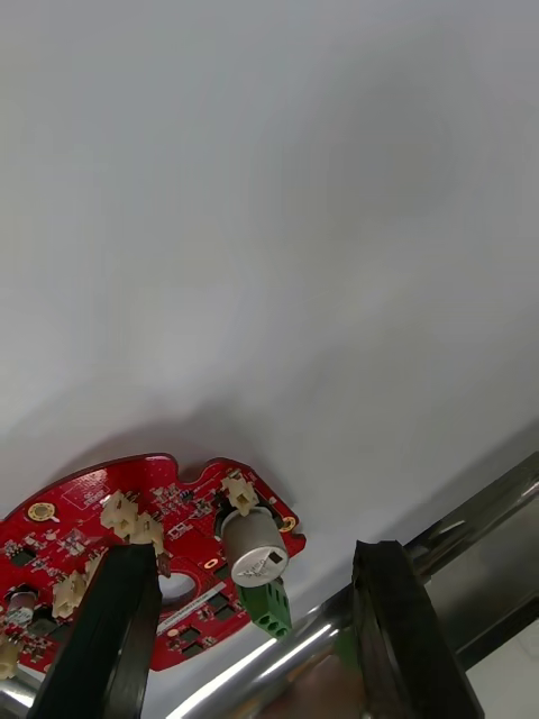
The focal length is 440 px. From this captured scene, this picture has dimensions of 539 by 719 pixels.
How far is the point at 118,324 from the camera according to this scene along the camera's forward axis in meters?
0.113

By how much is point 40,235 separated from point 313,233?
6.7cm

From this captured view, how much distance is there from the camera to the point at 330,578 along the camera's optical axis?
15.3cm

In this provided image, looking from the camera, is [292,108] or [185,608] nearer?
[292,108]

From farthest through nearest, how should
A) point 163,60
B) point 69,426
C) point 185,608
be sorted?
point 185,608 > point 69,426 > point 163,60

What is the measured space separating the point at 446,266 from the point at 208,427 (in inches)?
3.22

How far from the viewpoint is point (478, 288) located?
12.9 centimetres

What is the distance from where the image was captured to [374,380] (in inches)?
5.18

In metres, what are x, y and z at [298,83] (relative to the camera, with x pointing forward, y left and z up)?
(0.104, -0.009, 0.063)

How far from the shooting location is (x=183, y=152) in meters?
0.104

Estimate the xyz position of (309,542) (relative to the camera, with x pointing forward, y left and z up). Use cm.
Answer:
(14.6, -1.7, -6.4)

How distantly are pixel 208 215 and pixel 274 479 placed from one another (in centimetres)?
7.9

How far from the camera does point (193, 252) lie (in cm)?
11.1

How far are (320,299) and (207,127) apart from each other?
5.1cm

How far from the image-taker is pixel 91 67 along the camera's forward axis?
96 millimetres

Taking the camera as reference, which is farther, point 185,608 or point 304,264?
point 185,608

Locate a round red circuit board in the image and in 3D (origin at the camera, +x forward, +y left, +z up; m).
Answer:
(185, 506), at (0.119, 0.020, -0.043)

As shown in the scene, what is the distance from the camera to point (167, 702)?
15.6 centimetres
